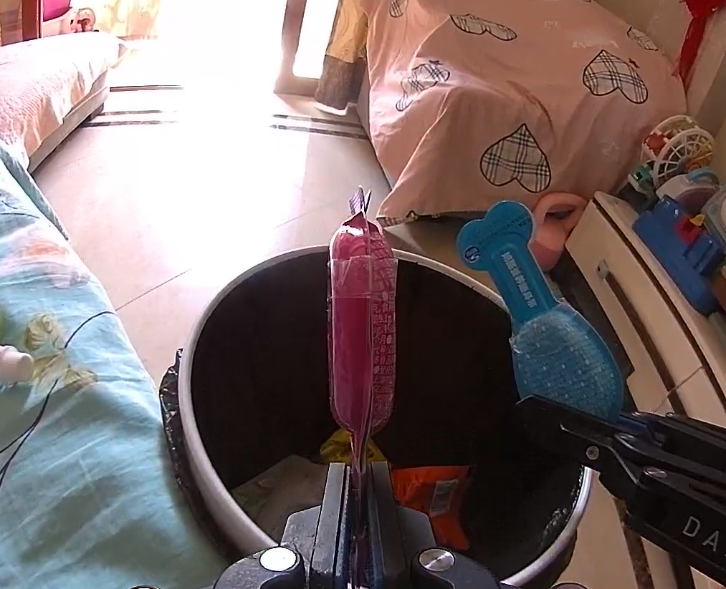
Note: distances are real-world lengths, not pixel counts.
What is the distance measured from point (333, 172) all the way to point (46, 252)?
128.3 centimetres

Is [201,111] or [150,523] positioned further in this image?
[201,111]

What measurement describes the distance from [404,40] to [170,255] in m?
1.000

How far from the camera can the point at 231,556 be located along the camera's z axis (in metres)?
0.137

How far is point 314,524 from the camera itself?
0.088 metres

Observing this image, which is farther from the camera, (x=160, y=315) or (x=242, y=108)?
(x=242, y=108)

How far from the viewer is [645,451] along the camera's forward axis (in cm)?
11.4

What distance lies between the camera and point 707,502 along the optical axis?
78 mm

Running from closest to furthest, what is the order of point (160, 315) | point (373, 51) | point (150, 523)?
1. point (150, 523)
2. point (160, 315)
3. point (373, 51)

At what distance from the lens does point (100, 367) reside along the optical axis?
0.190 m

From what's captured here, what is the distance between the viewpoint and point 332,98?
73.54 inches

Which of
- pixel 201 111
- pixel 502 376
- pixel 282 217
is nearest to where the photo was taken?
pixel 502 376

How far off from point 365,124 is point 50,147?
1193 mm

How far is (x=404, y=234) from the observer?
1225 mm

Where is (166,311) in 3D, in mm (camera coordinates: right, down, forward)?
(-418, 27, 881)

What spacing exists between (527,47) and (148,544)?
55.31 inches

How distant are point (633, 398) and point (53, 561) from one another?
3.566 ft

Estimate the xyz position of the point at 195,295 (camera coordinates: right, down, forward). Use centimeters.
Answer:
(-36.9, -0.6, 93.3)

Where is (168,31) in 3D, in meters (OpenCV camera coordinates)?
(-1.361, -1.969, 2.576)

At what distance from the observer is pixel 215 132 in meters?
1.570

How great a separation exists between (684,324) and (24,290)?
3.394 feet

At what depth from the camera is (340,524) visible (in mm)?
87

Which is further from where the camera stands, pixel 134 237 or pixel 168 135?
pixel 168 135
